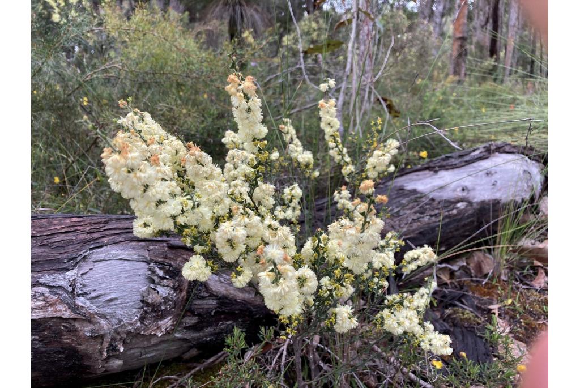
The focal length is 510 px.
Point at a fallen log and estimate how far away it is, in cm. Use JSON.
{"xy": [184, 318], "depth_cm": 81.1}
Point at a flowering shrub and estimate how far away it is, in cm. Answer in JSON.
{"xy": [273, 217], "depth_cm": 69.7}
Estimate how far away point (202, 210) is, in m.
0.63
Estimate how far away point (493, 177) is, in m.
1.20
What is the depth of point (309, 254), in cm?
67.4
